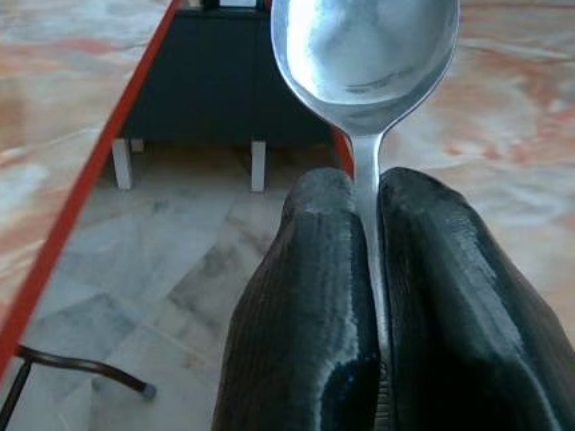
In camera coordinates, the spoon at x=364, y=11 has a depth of 121 mm.
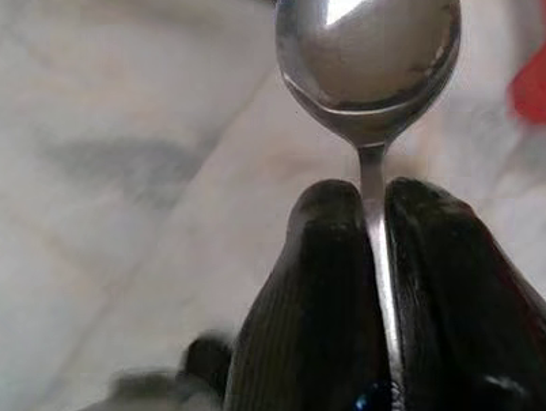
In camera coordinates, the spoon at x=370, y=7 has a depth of 106 mm.
